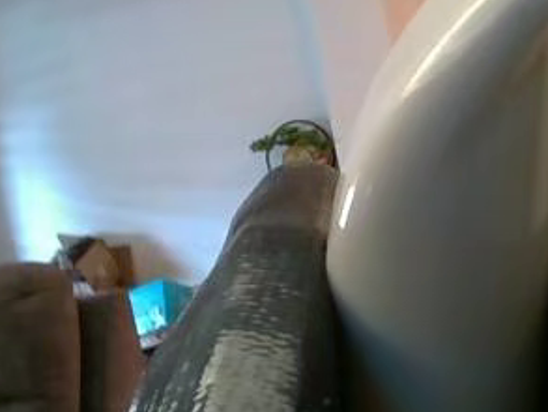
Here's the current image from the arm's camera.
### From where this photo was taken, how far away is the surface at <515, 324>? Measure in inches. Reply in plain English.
Approximately 2.5 inches.

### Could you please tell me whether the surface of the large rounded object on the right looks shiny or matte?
Shiny

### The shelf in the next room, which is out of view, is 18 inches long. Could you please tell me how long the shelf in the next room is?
18 inches

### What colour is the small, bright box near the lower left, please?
Light blue

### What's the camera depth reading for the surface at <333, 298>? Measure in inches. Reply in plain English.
Approximately 2.6 inches.

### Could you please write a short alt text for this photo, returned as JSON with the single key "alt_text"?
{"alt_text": "Close-up of a long dark grey object beside a large pale rounded one, with some greenery and a few boxes against a light wall behind."}

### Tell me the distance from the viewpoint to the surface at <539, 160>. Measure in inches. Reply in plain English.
That's 2.3 inches.

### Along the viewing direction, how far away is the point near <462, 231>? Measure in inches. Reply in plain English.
It's about 2.3 inches away.

